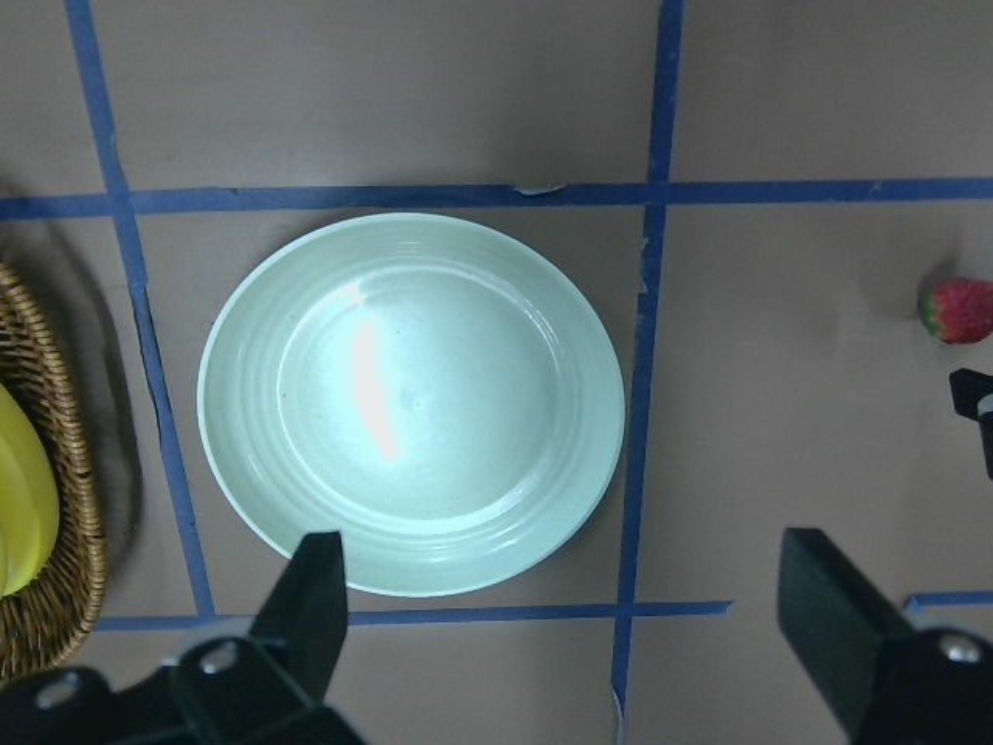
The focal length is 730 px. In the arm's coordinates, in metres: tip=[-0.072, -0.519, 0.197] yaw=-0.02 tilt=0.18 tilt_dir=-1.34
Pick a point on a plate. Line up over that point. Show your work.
Plate: at (411, 388)
Where the gripper would land: (522, 304)
Gap right in the image ~ -0.054 m
Gap up in the image ~ -0.042 m
Image right, in the arm's axes = (cos(yaw), sin(yaw)) = (cos(-0.02), sin(-0.02)) = (1.000, -0.020)
Image up, in the arm's axes = (-sin(yaw), cos(yaw)) = (0.020, 1.000)
Move = gap right * image right + gap up * image up = -0.054 * (1.000, -0.020) + (-0.042) * (0.020, 1.000) = (-0.055, -0.041) m
New position = tip + move = (-0.072, -0.519) + (-0.055, -0.041) = (-0.127, -0.560) m
Length of the move = sqrt((-0.055)**2 + (-0.041)**2) = 0.069 m
Lined up before moving (within 0.02 m)? 0.069 >= 0.02, so no
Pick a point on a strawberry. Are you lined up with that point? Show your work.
Strawberry: at (956, 309)
Where the gripper would land: (522, 304)
Gap right in the image ~ 0.198 m
Gap up in the image ~ -0.006 m
Image right, in the arm's axes = (cos(yaw), sin(yaw)) = (cos(-0.02), sin(-0.02)) = (1.000, -0.020)
Image up, in the arm's axes = (-sin(yaw), cos(yaw)) = (0.020, 1.000)
Move = gap right * image right + gap up * image up = 0.198 * (1.000, -0.020) + (-0.006) * (0.020, 1.000) = (0.198, -0.010) m
New position = tip + move = (-0.072, -0.519) + (0.198, -0.010) = (0.126, -0.529) m
Length of the move = sqrt(0.198**2 + (-0.010)**2) = 0.198 m
Lined up (within 0.02 m)? 0.198 >= 0.02, so no
